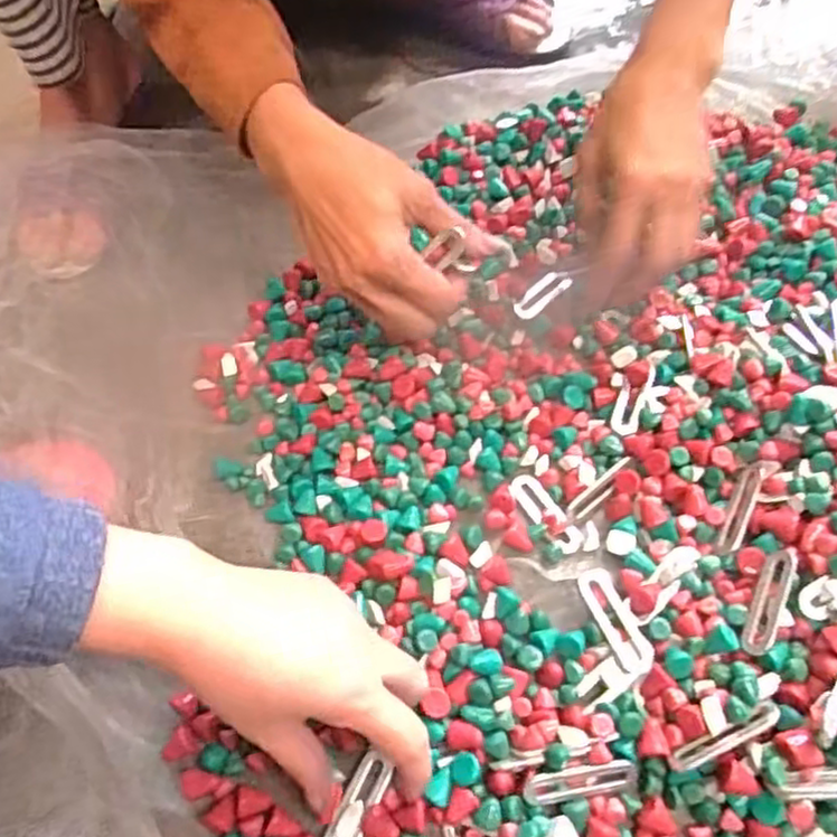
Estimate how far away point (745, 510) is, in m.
0.416
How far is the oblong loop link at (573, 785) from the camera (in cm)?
36.4
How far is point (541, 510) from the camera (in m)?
0.445
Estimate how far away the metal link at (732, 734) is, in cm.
36.2
